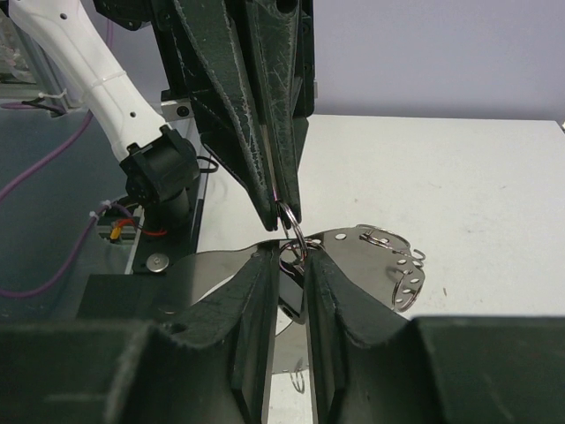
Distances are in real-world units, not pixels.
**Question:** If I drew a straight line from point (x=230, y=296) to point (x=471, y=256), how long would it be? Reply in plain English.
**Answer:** The distance is about 54.8 cm.

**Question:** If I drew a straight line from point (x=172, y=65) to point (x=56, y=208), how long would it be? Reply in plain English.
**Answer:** The distance is about 50.4 cm.

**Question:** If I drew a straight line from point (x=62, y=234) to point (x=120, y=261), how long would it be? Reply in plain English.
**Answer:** The distance is about 10.3 cm.

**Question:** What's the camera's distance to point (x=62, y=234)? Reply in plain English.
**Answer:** About 56.0 cm.

